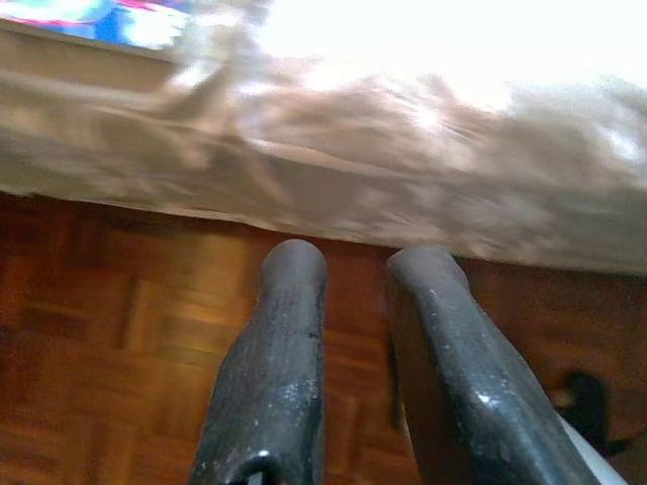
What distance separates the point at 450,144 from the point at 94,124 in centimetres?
26.2

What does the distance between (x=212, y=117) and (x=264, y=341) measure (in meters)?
0.26

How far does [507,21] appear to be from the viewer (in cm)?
27.2

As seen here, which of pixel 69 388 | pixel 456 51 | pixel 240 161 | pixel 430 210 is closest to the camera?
pixel 456 51

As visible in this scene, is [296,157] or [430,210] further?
[430,210]

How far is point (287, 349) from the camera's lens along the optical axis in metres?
0.06

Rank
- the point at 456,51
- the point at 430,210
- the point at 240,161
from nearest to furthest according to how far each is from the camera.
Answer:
the point at 456,51 < the point at 240,161 < the point at 430,210

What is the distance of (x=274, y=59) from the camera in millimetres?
282

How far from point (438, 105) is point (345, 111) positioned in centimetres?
6.4

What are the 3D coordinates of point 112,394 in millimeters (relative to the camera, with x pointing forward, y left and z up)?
(811, 428, -304)

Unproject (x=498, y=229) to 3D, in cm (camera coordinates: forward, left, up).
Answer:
(37.8, -16.2, 1.3)

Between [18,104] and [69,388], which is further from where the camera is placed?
[69,388]

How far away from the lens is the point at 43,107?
0.975ft

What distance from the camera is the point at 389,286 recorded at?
0.10 m

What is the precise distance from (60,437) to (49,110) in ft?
2.61

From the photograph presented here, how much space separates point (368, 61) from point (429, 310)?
0.814 feet

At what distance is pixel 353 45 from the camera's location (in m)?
0.28

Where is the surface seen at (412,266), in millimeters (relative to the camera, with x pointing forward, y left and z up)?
(87, -19, -5)

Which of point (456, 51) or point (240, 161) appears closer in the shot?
point (456, 51)

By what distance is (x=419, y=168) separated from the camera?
299 millimetres

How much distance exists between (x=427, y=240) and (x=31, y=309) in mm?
853

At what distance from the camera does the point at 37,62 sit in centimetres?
28.1

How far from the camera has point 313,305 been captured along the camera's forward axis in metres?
0.07
